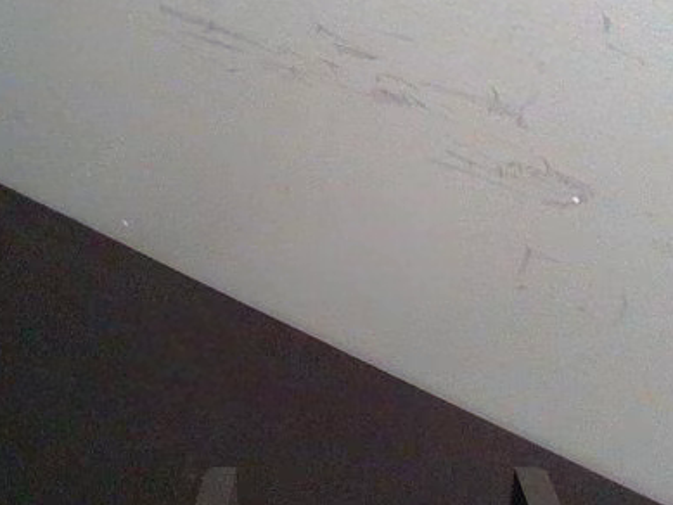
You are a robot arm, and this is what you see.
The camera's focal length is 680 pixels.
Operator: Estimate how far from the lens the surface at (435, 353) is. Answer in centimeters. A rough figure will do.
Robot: about 44 centimeters
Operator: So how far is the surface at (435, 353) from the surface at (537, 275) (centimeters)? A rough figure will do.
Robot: about 8 centimeters
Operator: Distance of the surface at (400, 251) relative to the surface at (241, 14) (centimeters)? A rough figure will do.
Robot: about 17 centimeters
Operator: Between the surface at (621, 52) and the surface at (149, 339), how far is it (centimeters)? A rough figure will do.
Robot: about 30 centimeters
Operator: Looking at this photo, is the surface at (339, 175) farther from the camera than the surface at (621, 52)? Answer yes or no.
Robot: yes
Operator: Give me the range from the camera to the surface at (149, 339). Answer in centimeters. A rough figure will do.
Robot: about 40 centimeters
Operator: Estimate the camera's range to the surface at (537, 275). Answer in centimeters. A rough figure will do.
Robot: about 40 centimeters
